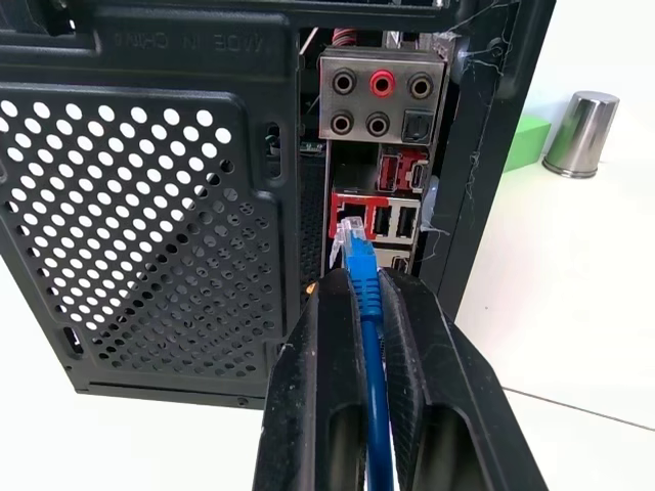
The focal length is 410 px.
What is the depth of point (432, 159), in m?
0.130
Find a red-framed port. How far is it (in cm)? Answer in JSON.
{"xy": [344, 209], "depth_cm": 14.3}
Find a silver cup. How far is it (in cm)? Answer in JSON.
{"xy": [581, 133], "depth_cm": 43.6}
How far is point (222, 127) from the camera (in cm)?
12.5
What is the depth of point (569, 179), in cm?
46.6
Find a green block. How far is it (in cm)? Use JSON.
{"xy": [527, 139], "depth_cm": 45.6}
